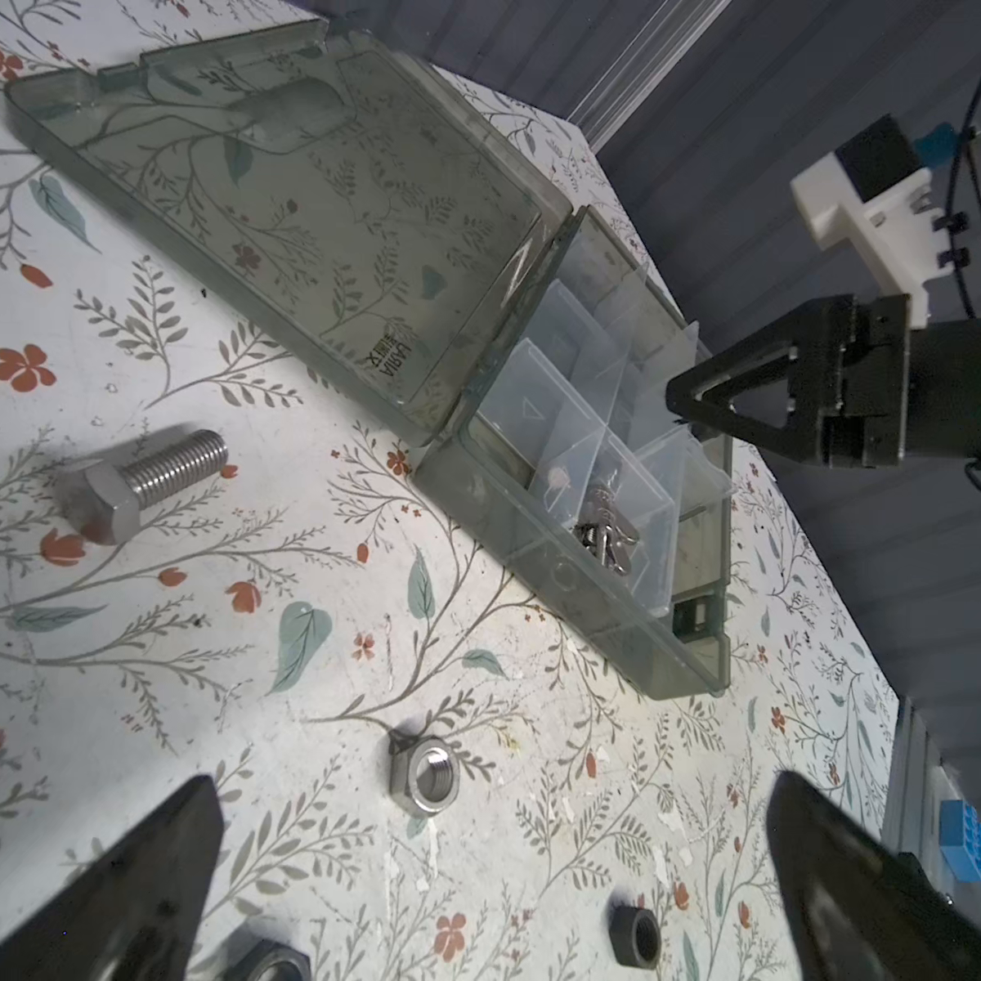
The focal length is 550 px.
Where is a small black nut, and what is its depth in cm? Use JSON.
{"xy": [632, 928], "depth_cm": 24.0}
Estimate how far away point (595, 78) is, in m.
0.638
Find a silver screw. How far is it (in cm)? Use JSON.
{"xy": [103, 495], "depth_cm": 16.2}
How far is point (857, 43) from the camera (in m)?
0.517
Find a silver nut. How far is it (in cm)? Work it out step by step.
Position in the image: (424, 768)
Endpoints: (391, 778), (459, 778)
Span in pixels = 459 - 391 = 68 px
Actual span ~ 2.7 cm
Depth = focal length * actual span / span in pixels = 550 * 2.7 / 68 = 21.8 cm
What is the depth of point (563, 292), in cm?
33.7
